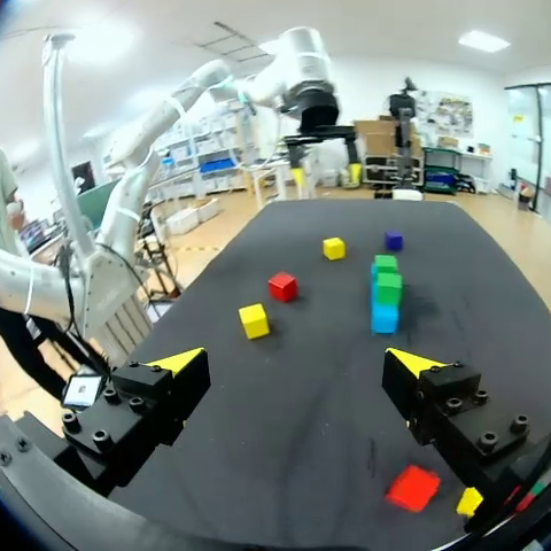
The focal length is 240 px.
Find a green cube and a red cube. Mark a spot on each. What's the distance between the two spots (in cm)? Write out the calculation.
Green cube: at (387, 281), depth ≈ 29.3 cm
Red cube: at (282, 286), depth ≈ 36.0 cm
Offset across the image ≈ 13.7 cm
Depth offset = 36.0 - 29.3 = 6.7 cm
Straight-line distance = √(offset across the image² + depth offset²) = √(13.7² + 6.7²) = 15.3 cm
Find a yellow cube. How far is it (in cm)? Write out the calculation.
Position in the image: (255, 321)
Opposite edges: (249, 305), (260, 337)
Span in pixels = √((260 - 249)² + (337 - 305)²) = 34 px
True span ≈ 4.5 cm
Distance = focal length · true span / span in pixels = 240 · 4.5 / 34 = 31.8 cm
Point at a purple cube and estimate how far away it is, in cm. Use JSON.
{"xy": [393, 238], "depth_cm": 47.0}
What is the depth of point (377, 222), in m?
0.617
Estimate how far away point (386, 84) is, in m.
3.195
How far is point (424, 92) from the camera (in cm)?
310.2
